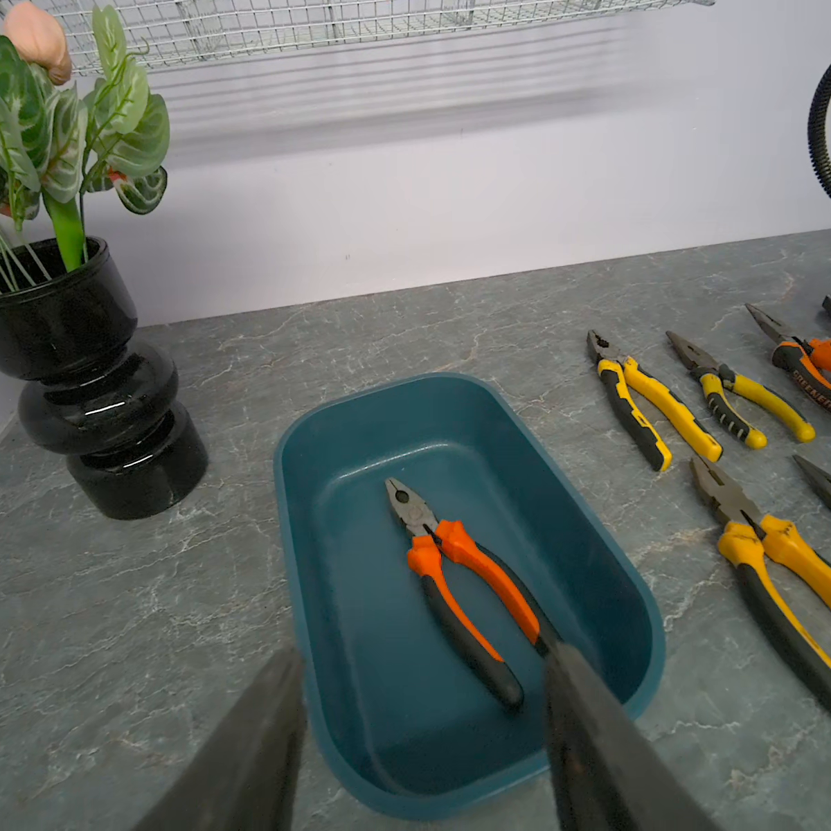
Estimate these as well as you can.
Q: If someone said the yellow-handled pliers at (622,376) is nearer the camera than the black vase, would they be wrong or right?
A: wrong
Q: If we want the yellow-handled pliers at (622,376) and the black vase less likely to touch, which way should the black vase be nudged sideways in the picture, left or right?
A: left
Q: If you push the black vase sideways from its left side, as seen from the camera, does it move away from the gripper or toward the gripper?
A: toward the gripper
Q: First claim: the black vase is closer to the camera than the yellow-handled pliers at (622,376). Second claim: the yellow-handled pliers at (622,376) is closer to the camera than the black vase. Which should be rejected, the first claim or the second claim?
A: the second claim
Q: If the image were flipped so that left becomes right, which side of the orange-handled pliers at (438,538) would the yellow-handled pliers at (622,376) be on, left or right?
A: left
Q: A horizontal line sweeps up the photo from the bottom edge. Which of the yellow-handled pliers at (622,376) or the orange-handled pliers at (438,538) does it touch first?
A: the orange-handled pliers
